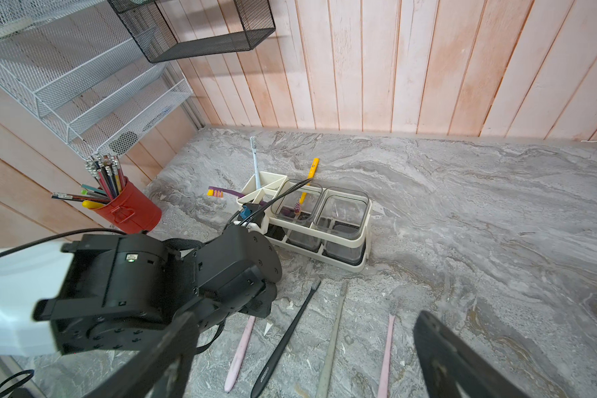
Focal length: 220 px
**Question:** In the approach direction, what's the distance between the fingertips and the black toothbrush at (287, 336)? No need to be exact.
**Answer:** Approximately 16 centimeters.

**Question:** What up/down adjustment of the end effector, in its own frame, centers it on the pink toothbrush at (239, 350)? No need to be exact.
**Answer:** The TCP, moving up or down in gripper coordinates to center on the pink toothbrush at (239, 350), needs to go 28 centimeters down.

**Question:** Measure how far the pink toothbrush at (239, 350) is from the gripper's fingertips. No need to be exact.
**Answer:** 34 centimeters away.

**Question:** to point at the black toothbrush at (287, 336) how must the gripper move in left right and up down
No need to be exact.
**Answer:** Move the gripper 3 centimeters left and 26 centimeters down.

